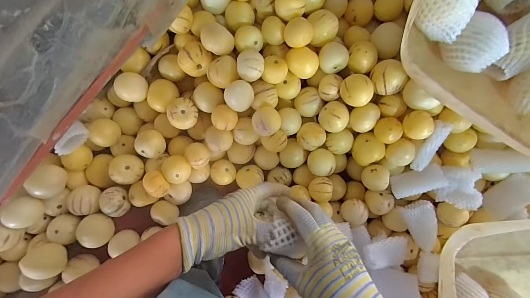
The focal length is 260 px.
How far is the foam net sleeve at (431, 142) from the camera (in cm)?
43.2
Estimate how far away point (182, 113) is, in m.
0.43
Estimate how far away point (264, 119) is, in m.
0.42
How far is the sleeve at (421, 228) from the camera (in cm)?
46.1
